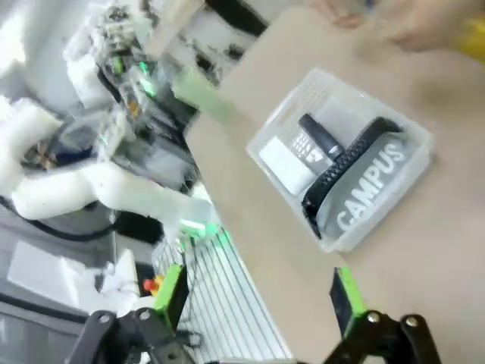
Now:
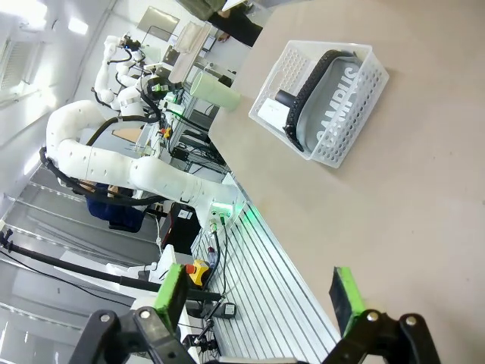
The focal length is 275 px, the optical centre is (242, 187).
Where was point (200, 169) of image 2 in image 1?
[166, 155]
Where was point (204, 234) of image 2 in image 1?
[168, 245]
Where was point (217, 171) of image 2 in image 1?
[185, 159]
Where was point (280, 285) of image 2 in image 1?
[253, 329]
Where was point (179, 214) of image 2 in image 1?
hidden
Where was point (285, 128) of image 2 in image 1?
[303, 204]
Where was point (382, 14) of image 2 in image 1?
[430, 71]
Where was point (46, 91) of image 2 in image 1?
[18, 48]
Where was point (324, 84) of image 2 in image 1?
[361, 160]
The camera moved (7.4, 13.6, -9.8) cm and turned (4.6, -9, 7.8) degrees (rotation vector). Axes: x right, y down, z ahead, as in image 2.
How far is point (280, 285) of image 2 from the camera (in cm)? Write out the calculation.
Match in image 1: (253, 329)
Lens distortion: too large to triangulate
Depth by eye ≈ 68.4 cm
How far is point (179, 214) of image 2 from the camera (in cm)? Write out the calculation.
Match in image 1: hidden, so can't triangulate
Depth by eye ≈ 211.1 cm
